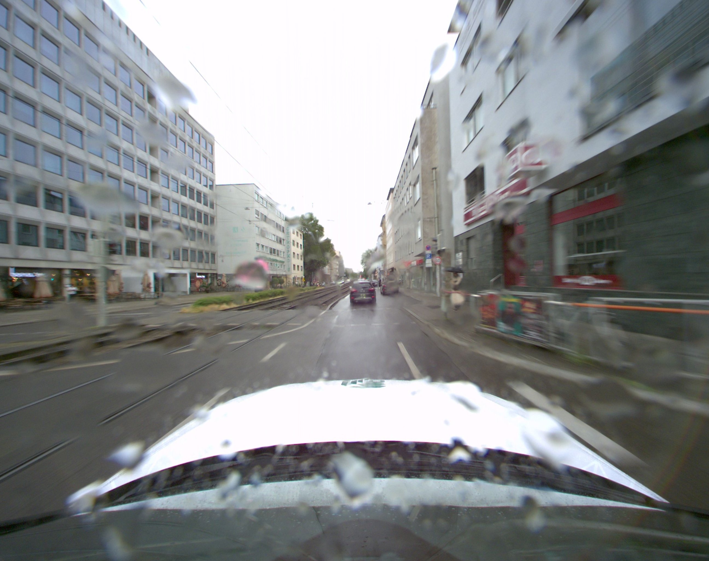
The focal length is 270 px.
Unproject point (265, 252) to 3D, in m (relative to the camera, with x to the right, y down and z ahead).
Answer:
(-19.37, -5.31, 54.64)

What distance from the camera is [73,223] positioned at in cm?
2508

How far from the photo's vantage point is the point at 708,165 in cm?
460

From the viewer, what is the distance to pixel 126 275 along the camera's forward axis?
2989 cm

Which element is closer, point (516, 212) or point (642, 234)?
point (642, 234)

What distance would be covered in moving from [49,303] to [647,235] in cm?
3290

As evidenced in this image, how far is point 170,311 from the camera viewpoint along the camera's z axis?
51.4 feet

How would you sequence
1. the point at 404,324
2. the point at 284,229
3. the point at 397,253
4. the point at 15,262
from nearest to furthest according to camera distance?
the point at 404,324 < the point at 15,262 < the point at 397,253 < the point at 284,229

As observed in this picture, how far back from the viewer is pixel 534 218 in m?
9.22

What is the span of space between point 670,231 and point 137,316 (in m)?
19.7

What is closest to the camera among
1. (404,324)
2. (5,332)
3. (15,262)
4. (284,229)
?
(404,324)

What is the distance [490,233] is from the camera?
1233 cm

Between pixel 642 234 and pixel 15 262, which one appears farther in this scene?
pixel 15 262

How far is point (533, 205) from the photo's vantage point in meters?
9.19

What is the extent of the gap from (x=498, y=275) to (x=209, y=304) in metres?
15.4

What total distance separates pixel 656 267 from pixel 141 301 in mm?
33662

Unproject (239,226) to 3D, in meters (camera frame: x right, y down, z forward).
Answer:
(-22.07, -9.50, 48.96)

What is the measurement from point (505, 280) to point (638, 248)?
6454 mm

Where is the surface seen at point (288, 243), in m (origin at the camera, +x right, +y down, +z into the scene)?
(-18.35, -9.04, 68.69)

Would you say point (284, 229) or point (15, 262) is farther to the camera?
point (284, 229)

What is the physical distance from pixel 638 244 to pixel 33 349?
14367 mm

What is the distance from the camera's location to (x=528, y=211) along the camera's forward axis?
9.50 metres

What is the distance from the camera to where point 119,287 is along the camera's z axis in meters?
27.7
